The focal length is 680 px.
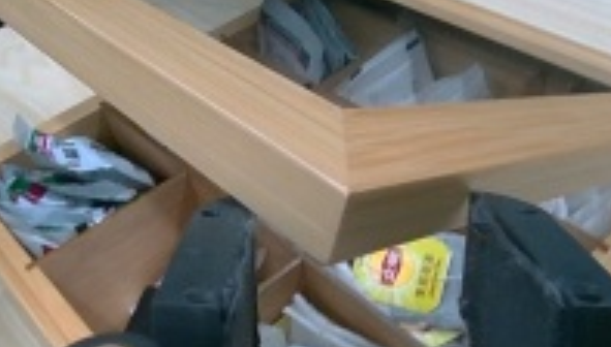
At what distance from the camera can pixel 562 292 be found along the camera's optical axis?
70 millimetres

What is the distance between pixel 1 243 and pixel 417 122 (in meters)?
0.193

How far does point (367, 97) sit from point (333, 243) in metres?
0.232

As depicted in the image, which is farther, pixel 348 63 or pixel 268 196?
pixel 348 63

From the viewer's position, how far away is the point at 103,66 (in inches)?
5.25

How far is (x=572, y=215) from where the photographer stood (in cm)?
23.9

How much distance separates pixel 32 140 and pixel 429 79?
0.606ft

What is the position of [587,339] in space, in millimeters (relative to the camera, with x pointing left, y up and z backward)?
(-29, -17, -68)

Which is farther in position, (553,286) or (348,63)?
(348,63)

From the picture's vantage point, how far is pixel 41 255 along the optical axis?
242 millimetres

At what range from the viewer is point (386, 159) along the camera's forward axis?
0.093 metres

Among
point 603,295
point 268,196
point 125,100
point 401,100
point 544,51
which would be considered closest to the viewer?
point 603,295

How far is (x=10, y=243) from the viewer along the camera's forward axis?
0.820 feet

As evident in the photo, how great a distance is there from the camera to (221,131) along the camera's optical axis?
0.097 meters

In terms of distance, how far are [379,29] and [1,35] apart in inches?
13.15

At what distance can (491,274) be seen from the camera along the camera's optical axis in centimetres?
8.6

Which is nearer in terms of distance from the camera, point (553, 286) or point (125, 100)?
point (553, 286)

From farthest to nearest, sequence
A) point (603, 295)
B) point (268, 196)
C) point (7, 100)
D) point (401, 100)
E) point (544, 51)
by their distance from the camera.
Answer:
1. point (7, 100)
2. point (401, 100)
3. point (544, 51)
4. point (268, 196)
5. point (603, 295)

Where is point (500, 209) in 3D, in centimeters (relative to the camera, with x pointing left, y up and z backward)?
(-2.6, -0.5, -9.1)

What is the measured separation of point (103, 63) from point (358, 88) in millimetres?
187

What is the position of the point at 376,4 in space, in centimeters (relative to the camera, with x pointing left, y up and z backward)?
(-3.7, 8.7, -35.4)

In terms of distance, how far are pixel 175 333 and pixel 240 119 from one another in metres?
0.035

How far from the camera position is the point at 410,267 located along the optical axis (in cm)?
23.6
